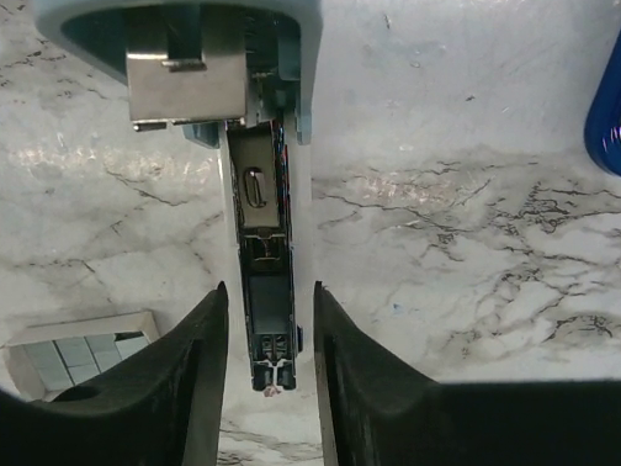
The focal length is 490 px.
Q: From the table at (x=484, y=248), how far is point (x=35, y=377)?
A: I'd say 184 mm.
Q: What's the depth of the table at (x=484, y=248) in this frame?
A: The depth is 179 mm.
Q: what depth is the staples at (x=78, y=353) at
A: The staples at (x=78, y=353) sits about 187 mm away.
Q: What's the depth of the stapler at (x=176, y=1) in this frame?
A: That's 40 mm.
Q: From this vantage point, how far off is point (x=410, y=74)?
A: I'd say 153 mm.
Q: I want to know how far point (x=195, y=184) is from the camera.
A: Somewhere near 166 mm.
